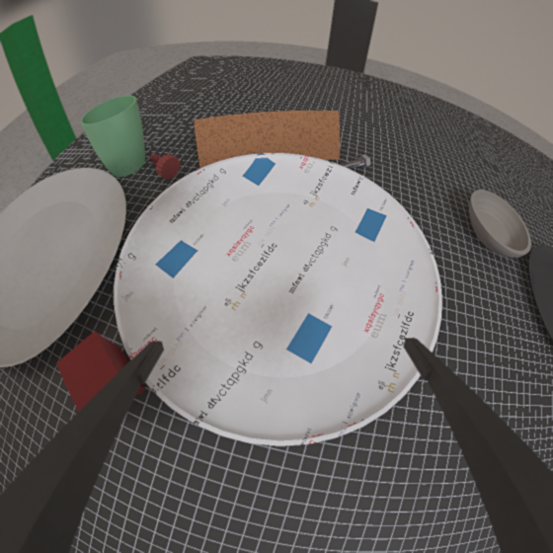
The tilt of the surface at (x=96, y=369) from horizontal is 0 degrees.
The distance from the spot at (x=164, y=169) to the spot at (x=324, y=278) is 18 cm.
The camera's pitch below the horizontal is 60 degrees.
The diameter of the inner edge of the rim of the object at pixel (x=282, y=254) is 24 cm.
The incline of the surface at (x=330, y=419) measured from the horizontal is 25 degrees.
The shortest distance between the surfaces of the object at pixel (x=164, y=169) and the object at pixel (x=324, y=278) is 3 cm.
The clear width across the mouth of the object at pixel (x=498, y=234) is 8 cm.
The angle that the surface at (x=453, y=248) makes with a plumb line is 90 degrees.
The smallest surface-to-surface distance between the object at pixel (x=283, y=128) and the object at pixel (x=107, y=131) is 6 cm.
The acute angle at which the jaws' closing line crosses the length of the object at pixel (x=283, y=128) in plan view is 12 degrees.
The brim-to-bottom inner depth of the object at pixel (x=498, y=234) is 2 cm.
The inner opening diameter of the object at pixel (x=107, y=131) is 6 cm.
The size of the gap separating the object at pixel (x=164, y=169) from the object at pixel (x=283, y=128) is 2 cm.
